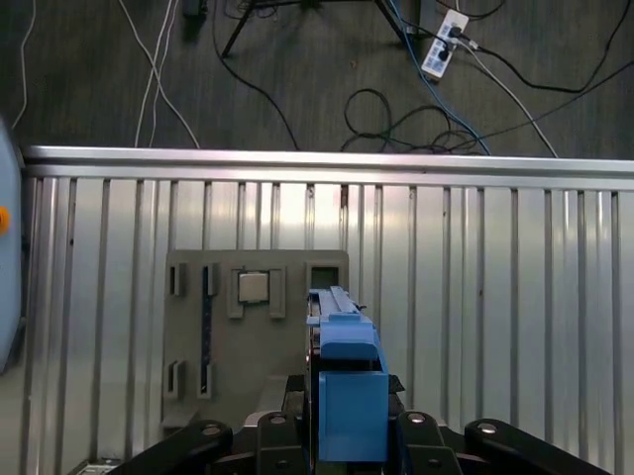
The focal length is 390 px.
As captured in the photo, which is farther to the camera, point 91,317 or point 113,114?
point 113,114

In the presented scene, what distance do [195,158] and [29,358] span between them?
300 mm

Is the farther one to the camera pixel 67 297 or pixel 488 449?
pixel 67 297

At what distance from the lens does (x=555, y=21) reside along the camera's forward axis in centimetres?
133.1

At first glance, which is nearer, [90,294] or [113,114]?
[90,294]

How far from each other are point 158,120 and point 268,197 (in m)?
1.045

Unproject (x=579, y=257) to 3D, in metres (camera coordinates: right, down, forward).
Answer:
(0.310, 0.019, 0.456)

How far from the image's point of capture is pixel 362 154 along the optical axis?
45.8 centimetres

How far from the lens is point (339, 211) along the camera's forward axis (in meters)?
0.458

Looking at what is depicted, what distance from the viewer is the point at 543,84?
132.3cm

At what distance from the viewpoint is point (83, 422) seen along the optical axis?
0.443 meters

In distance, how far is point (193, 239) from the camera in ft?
1.492

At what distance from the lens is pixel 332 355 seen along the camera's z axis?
0.388 ft

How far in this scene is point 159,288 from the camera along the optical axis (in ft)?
1.483

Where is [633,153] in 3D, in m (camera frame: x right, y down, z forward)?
(1.077, -0.298, 1.313)

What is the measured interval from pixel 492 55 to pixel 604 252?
3.666ft

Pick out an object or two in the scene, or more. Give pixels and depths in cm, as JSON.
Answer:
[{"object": "ribbed aluminium table", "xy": [495, 298], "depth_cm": 45.2}, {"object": "small square silver chip", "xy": [255, 287], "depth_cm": 43.4}, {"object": "white power strip", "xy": [439, 45], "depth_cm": 130.5}, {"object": "flat grey plastic fixture plate", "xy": [193, 328], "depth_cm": 44.0}]

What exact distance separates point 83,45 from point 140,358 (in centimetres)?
134.1
